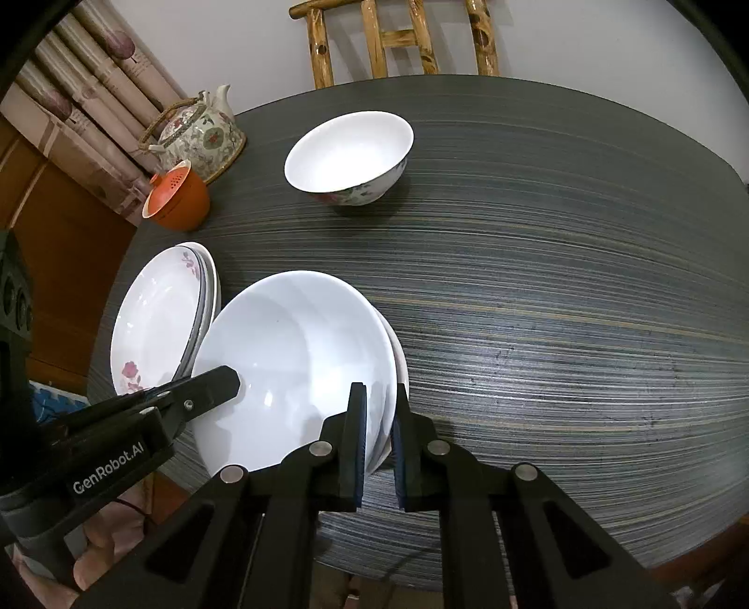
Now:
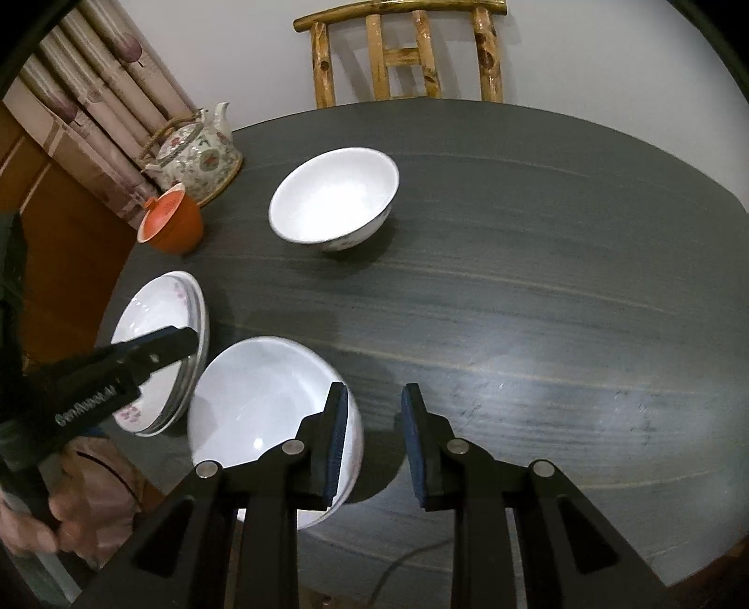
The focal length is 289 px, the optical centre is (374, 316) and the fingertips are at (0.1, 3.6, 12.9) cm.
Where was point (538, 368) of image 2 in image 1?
[565, 308]
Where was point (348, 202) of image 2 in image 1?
[363, 157]
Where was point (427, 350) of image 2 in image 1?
[453, 296]
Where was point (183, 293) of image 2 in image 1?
[192, 261]
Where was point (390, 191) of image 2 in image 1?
[405, 145]
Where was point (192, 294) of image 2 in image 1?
[202, 261]
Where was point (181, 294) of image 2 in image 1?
[190, 263]
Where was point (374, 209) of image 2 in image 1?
[391, 160]
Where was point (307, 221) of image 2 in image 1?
[324, 175]
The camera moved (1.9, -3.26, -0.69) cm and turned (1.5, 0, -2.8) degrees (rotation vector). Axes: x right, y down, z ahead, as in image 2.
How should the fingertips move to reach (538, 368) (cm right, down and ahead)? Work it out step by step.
Match in image 1: (565, 308)
Lens distortion: too large to triangulate
Estimated depth ≈ 18.8 cm
Right of the camera ≈ 12.2 cm
Down from the camera ≈ 3.9 cm
From the fingertips = (right, down, depth) - fingertips = (12.2, 3.9, 18.8) - (0.1, 3.6, 12.9) = (12.1, 0.3, 5.9) cm
Is that point where the fingertips would close? no
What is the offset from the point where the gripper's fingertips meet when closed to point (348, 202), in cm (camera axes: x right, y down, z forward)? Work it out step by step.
Match in image 1: (363, 157)
Lens distortion: too large to triangulate
Estimated depth ≈ 26.4 cm
Right of the camera ≈ -2.5 cm
Down from the camera ≈ -11.1 cm
From the fingertips = (right, down, depth) - fingertips = (-2.5, -11.1, 26.4) - (0.1, 3.6, 12.9) = (-2.6, -14.7, 13.5) cm
Is that point where the fingertips would close? no
